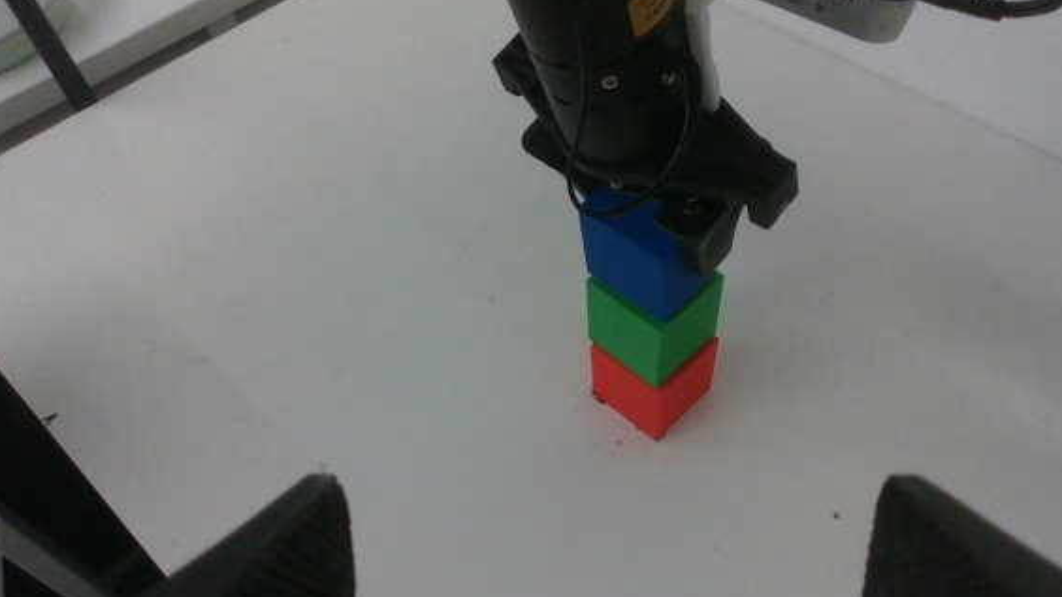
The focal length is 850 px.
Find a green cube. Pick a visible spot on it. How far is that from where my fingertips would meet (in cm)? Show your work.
Where the fingertips would meet: pixel (603, 548), depth ≈ 11.9 cm
Green cube: pixel (648, 343), depth ≈ 42.1 cm
Forward = object depth - fingertip depth = 42.1 - 11.9 = 30.2 cm
Right of the fingertips ≈ 4.1 cm
Down from the fingertips ≈ -2.0 cm
Distance = √(forward² + right² + down²) = √(30.2² + 4.1² + (-2.0)²) = 30.5 cm
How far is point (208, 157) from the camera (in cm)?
64.4
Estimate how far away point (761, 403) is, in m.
0.50
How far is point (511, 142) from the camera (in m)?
0.65
